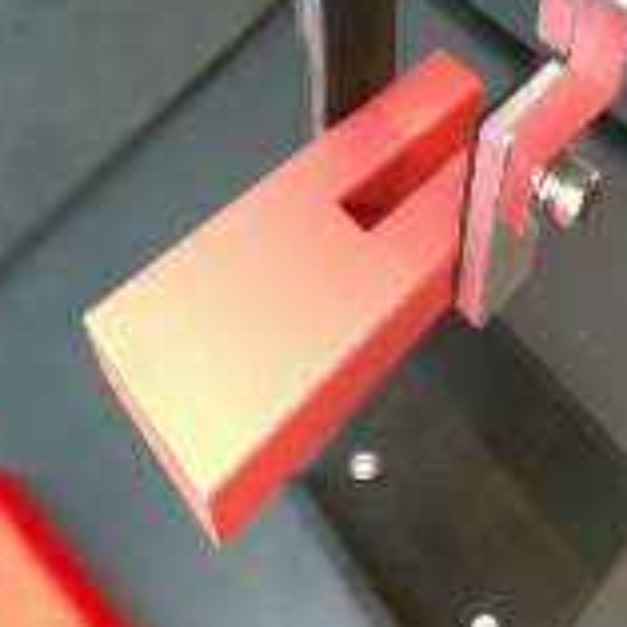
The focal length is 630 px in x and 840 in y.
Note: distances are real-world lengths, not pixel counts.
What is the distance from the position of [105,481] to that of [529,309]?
22.6cm

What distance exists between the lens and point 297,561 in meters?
0.290

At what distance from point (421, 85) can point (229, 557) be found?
8.01 inches

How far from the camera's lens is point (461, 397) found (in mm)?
286

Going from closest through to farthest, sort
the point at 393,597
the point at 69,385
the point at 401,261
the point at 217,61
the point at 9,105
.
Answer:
1. the point at 401,261
2. the point at 393,597
3. the point at 69,385
4. the point at 9,105
5. the point at 217,61

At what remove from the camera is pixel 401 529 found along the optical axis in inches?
10.84

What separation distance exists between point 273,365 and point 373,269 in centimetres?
2.7

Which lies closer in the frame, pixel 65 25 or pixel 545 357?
pixel 545 357

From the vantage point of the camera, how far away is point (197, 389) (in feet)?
0.375

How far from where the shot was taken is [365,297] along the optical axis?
12.5cm

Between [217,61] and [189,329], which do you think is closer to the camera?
[189,329]

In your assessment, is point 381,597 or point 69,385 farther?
point 69,385

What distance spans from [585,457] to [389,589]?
0.093 meters

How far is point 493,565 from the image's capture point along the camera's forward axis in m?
0.260

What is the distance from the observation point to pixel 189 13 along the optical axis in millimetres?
407

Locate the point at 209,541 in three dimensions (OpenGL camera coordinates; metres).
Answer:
(-0.049, -0.082, -0.304)

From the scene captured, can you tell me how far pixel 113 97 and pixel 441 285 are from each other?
0.322 meters

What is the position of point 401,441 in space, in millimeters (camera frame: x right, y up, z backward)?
(42, -45, -290)

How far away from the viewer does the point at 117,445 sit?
1.108 feet

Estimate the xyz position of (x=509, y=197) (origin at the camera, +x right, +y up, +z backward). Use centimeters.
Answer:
(3.6, 1.6, -11.2)

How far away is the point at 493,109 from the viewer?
0.111 m

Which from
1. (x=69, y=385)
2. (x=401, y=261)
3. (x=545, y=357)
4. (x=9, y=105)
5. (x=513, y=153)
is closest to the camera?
(x=513, y=153)

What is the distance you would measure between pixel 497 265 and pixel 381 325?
2.6 cm
